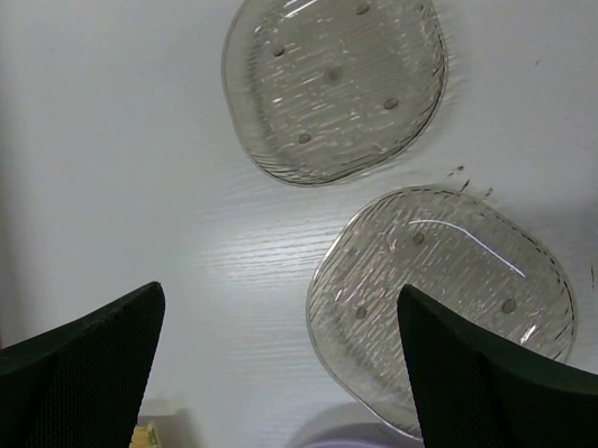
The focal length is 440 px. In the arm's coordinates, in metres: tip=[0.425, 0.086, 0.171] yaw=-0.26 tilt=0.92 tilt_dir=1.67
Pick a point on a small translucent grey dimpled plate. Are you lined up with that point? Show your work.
Small translucent grey dimpled plate: at (335, 63)
Spot straight below the gripper: (387, 261)
Gap right in the image ≈ -0.035 m
Gap up in the image ≈ 0.132 m
Image right, in the arm's axes = (cos(yaw), sin(yaw)) = (cos(-0.26), sin(-0.26)) = (0.966, -0.257)
Image up, in the arm's axes = (-sin(yaw), cos(yaw)) = (0.257, 0.966)
Move = gap right × image right + gap up × image up = -0.035 × (0.966, -0.257) + 0.132 × (0.257, 0.966) = (0.000, 0.137) m
Goal = tip + move = (0.425, 0.086) + (0.000, 0.137) = (0.425, 0.223) m
Distance to move = √(0.000² + 0.137²) = 0.137 m
Lined up (within 0.02 m)? 0.137 ≥ 0.02, so no
